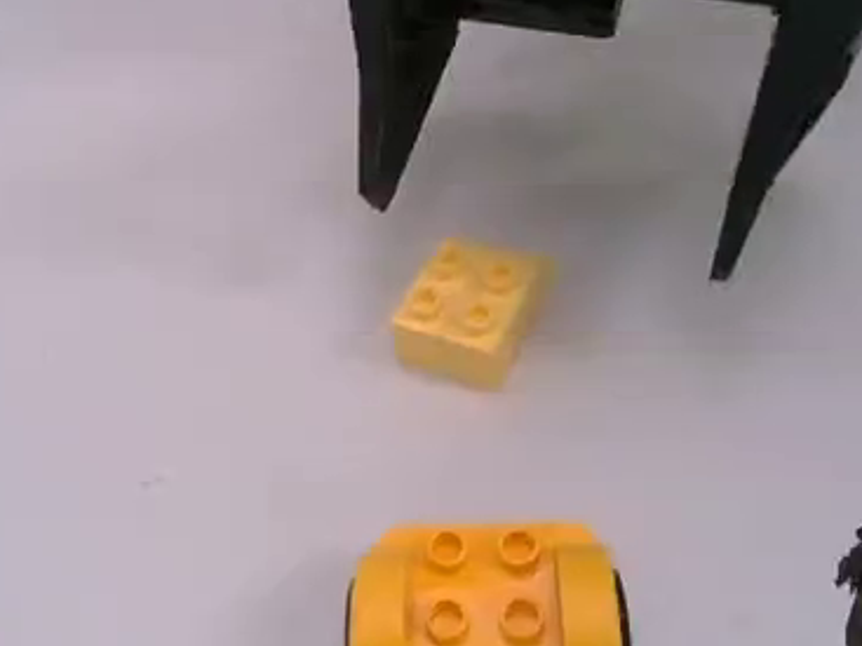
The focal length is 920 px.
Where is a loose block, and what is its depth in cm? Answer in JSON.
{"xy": [473, 313], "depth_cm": 25.8}
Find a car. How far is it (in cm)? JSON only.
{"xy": [487, 633], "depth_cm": 19.2}
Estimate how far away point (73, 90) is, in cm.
39.8
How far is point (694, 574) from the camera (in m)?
0.22
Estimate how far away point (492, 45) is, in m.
0.38
